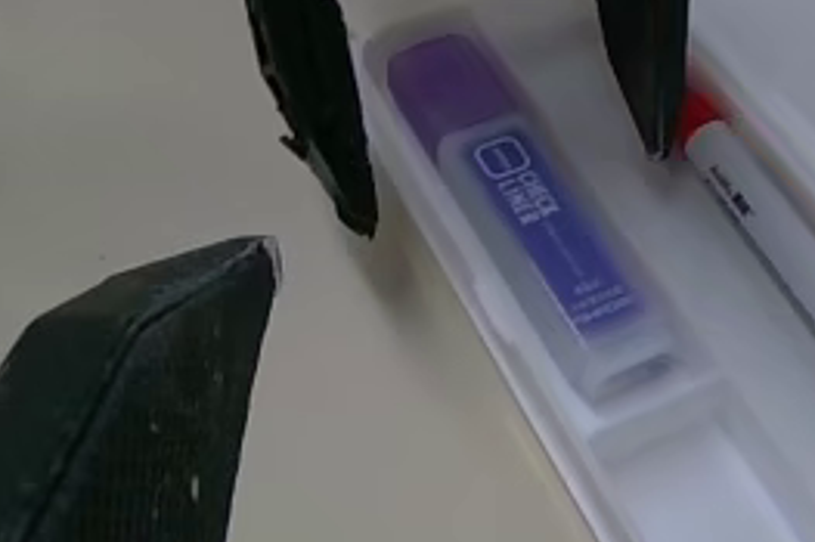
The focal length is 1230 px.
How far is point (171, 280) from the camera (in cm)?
8.6
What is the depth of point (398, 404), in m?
0.283
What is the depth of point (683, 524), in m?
0.257
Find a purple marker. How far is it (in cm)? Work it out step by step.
Location: (605, 336)
Edge pixels: (483, 240), (567, 188)
Size in the image = sqrt((567 - 483)^2 + (240 - 188)^2) = 99 px
Actual size: about 2.4 cm
Depth = focal length * actual size / size in the image = 1230 * 2.4 / 99 = 29.8 cm
